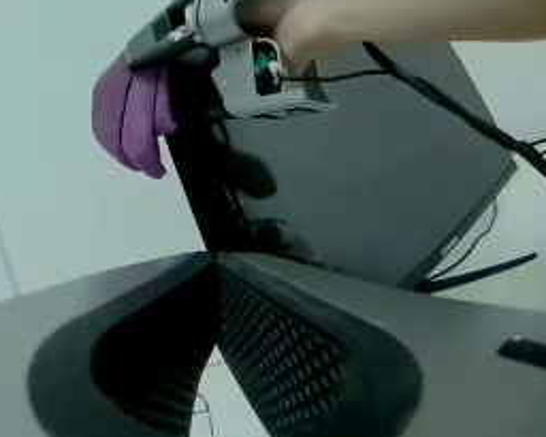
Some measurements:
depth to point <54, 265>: 22.6 inches
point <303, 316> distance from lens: 3.4 inches
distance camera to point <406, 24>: 6.7 inches
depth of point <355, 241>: 15.5 inches
